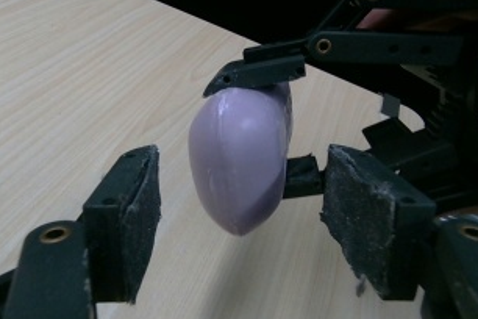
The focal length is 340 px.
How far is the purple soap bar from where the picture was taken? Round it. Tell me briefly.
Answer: Looks like 11 centimetres.
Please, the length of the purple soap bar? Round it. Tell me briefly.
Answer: Around 5 centimetres long.
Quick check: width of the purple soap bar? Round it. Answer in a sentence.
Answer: That'd be about 4 centimetres.
